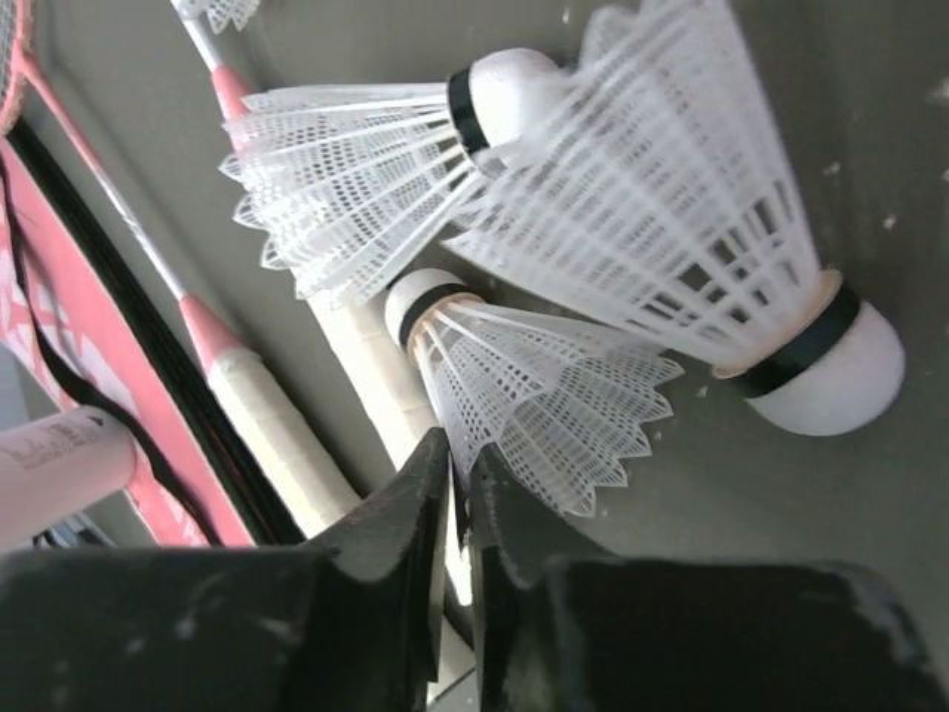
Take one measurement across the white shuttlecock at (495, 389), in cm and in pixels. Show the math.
Physical span ≈ 6.3 cm
Opposite edges: (414, 362), (647, 441)
Apparent span = √((647 − 414)² + (441 − 362)²) = 246 px
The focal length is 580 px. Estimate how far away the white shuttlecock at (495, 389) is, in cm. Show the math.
Depth = focal length × physical span ÷ apparent span = 580 × 6.3 ÷ 246 = 14.9 cm
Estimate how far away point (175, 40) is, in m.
0.26
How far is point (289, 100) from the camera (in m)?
0.15
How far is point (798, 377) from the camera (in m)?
0.10
